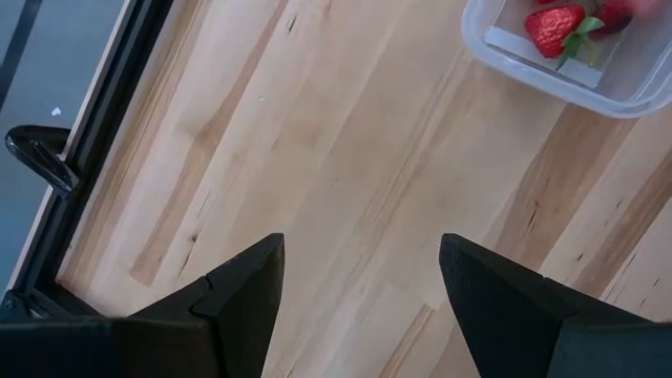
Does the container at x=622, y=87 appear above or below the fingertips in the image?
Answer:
above
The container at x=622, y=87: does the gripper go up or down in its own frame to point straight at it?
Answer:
up
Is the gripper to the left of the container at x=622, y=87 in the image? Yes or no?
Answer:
yes
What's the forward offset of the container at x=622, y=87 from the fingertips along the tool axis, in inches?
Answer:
approximately 5.7 inches
